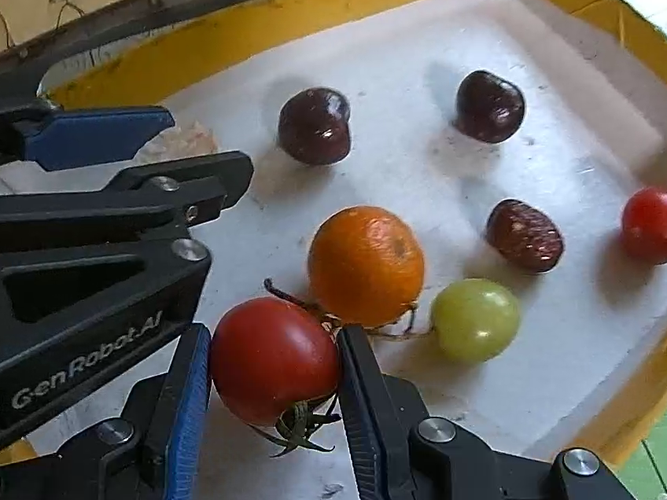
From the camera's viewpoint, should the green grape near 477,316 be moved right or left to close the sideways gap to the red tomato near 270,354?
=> Left.
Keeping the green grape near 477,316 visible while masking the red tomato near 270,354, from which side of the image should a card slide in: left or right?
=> Left.
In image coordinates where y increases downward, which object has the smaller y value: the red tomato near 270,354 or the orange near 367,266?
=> The orange.
